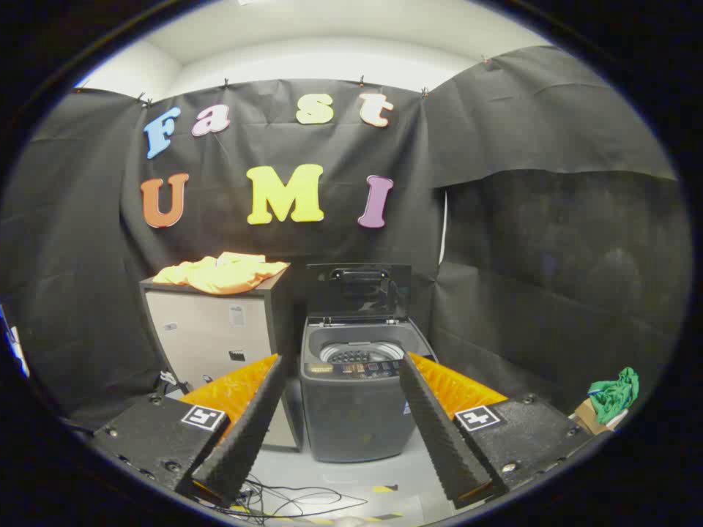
What depth does the camera see the point at (x=225, y=241) at? about 100.9 cm
Not the pixel distance, the real one: how far is the point at (x=311, y=331) from the point at (x=225, y=241)? about 66.9 cm
Of the point at (x=395, y=325) and the point at (x=184, y=344), which sits deeper in the scene? the point at (x=395, y=325)
Quick one: the point at (x=359, y=162) or the point at (x=311, y=331), which is farther out from the camera? the point at (x=359, y=162)
Now find how far the point at (x=184, y=344) is from the point at (x=359, y=162). about 111.0 cm
